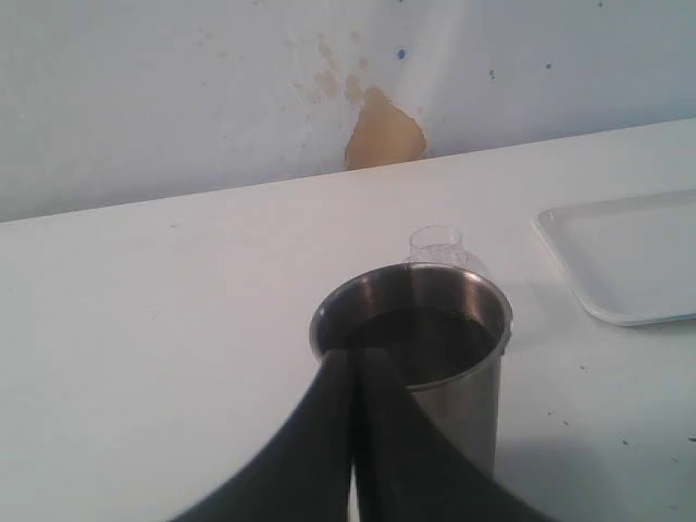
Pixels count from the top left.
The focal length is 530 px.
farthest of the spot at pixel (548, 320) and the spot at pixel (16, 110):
spot at pixel (16, 110)
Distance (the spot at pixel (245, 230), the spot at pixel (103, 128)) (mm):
284
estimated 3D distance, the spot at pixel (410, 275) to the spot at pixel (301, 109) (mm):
508
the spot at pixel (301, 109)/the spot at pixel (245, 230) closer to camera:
spot at pixel (245, 230)
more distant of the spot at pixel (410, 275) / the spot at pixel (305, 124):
spot at pixel (305, 124)
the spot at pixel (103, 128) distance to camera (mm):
740
